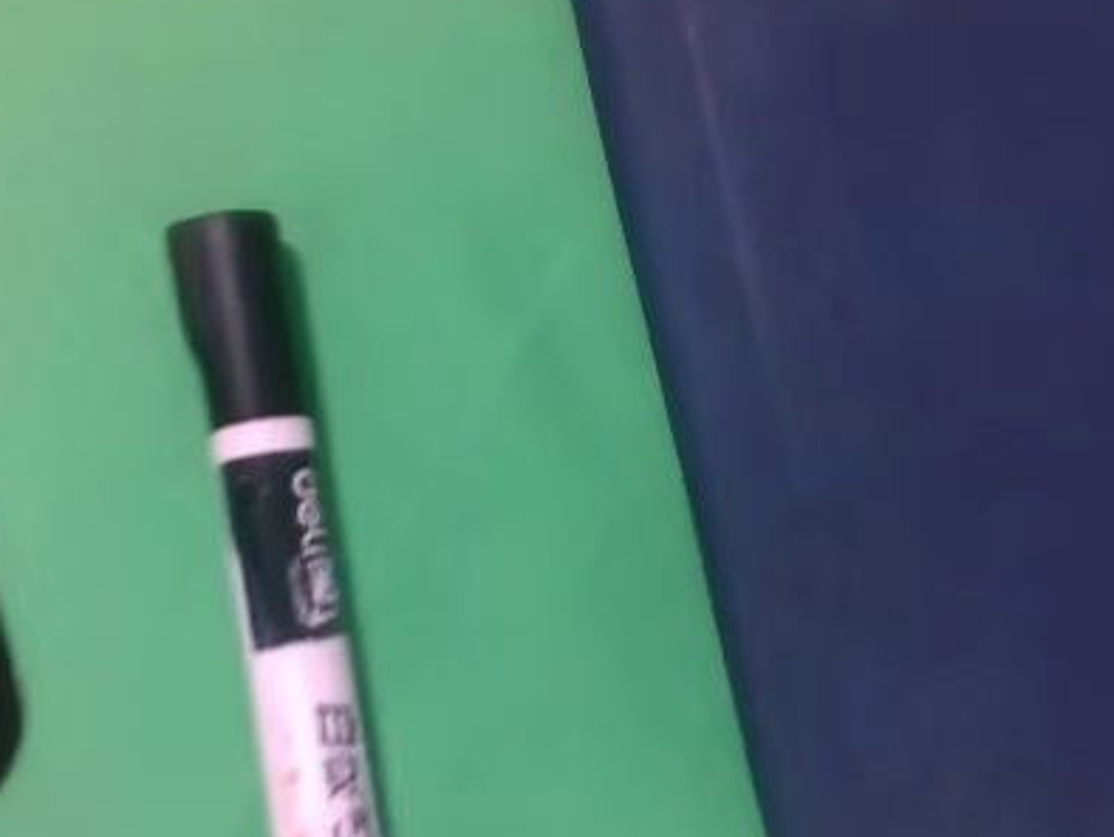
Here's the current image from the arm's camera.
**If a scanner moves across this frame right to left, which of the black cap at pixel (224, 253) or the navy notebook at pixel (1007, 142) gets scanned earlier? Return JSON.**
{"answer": "the navy notebook"}

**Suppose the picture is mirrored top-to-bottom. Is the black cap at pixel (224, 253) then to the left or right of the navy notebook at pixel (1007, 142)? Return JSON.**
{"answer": "left"}

